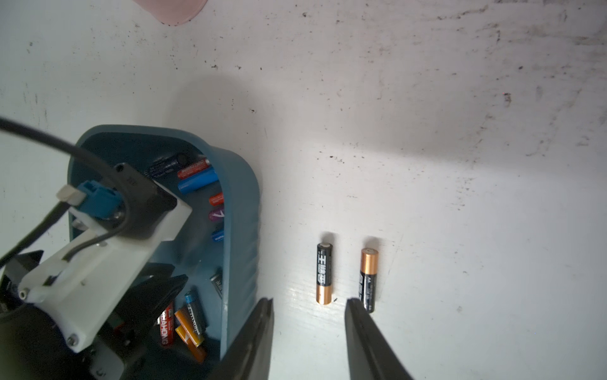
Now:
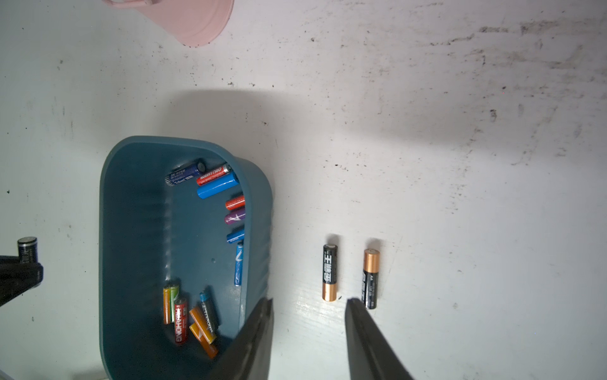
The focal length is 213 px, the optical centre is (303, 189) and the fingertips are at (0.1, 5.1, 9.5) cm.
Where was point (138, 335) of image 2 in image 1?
[121, 340]
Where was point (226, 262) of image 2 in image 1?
[212, 261]
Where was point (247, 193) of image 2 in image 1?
[227, 188]
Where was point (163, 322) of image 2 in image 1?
[147, 325]
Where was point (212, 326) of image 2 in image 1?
[199, 328]
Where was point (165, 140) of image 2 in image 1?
[137, 129]
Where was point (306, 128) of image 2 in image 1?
[297, 116]
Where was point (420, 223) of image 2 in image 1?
[423, 220]
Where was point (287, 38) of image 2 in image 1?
[275, 13]
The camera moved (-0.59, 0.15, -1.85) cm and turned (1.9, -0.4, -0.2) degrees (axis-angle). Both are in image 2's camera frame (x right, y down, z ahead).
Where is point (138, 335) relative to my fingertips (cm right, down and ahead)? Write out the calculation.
In image 1: (121, 340)
Lens distortion: small
Corrected for the turn = (121, 340) rotated by (-1.9, 0.4, 0.2) degrees = (119, 349)
Shift in x = 119 − 138 = -19 px
Pixels from centre = 119 − 303 = -184 px
Depth = (focal length × move right − pixels from centre × move ahead) ÷ shift = (213 × (-0.59) − (-184) × (-1.85)) ÷ (-19) = (-125.67 − 340.4) ÷ (-19) = -466.07 ÷ (-19) = 24.5 cm
Right of the camera ≈ -19.1 cm
Down from the camera ≈ 15.7 cm
From the fingertips = (right, down, depth) − fingertips = (-19.1, 15.7, 24.5) − (0.1, 5.1, 9.5) = (-19.2, 10.6, 15.0) cm
Between the fingers? no
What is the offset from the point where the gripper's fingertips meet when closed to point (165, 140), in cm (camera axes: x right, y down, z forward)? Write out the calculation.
In image 1: (137, 129)
Lens distortion: small
Corrected for the turn = (137, 129) rotated by (-1.9, 0.4, 0.2) degrees = (141, 136)
Shift in x = 141 − 165 = -24 px
Pixels from centre = 141 − 303 = -162 px
Depth = (focal length × move right − pixels from centre × move ahead) ÷ shift = (213 × (-0.59) − (-162) × (-1.85)) ÷ (-24) = (-125.67 − 299.7) ÷ (-24) = -425.37 ÷ (-24) = 17.7 cm
Right of the camera ≈ -11.5 cm
Down from the camera ≈ -3.8 cm
From the fingertips = (right, down, depth) − fingertips = (-11.5, -3.8, 17.7) − (0.1, 5.1, 9.5) = (-11.6, -8.9, 8.2) cm
Between the fingers? no
